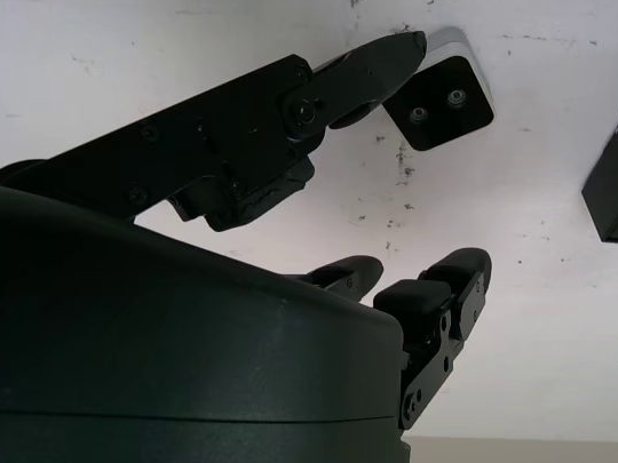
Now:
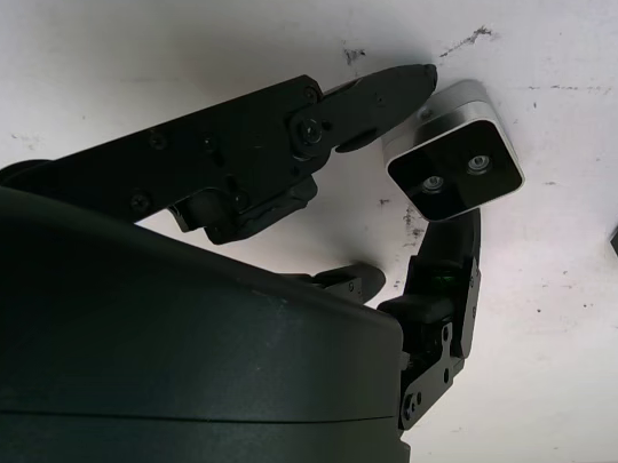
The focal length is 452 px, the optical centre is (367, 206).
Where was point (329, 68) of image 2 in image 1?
[335, 10]
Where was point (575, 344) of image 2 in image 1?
[554, 302]
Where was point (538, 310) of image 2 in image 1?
[519, 261]
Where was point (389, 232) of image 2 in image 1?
[384, 170]
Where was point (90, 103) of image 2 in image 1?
[138, 32]
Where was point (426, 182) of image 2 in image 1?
[412, 113]
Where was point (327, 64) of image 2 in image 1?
[334, 7]
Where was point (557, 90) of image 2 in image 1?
[528, 40]
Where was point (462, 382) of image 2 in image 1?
hidden
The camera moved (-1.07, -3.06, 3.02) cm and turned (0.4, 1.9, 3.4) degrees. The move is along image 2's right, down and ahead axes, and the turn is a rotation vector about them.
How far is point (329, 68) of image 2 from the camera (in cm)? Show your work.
Match in image 1: (335, 10)
Lens distortion: small
Without the rotation = (335, 10) rotated by (-0.4, -1.9, -3.4) degrees = (309, 16)
Shift in y = 16 − 68 = -52 px
Pixels from centre = 16 − 206 = -190 px
Depth = (focal length × move down − pixels from centre × move ahead) / shift = (452 × (-3.06) − (-190) × 3.02) / (-52) = (-1383.12 − (-573.8)) / (-52) = -809.32 / (-52) = 15.6 cm
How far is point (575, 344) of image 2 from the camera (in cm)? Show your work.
Match in image 1: (554, 302)
Lens distortion: small
Without the rotation = (554, 302) rotated by (-0.4, -1.9, -3.4) degrees = (542, 293)
Shift in y = 293 − 344 = -51 px
Pixels from centre = 293 − 206 = 87 px
Depth = (focal length × move down − pixels from centre × move ahead) / shift = (452 × (-3.06) − 87 × 3.02) / (-51) = (-1383.12 − 262.74) / (-51) = -1645.86 / (-51) = 32.3 cm
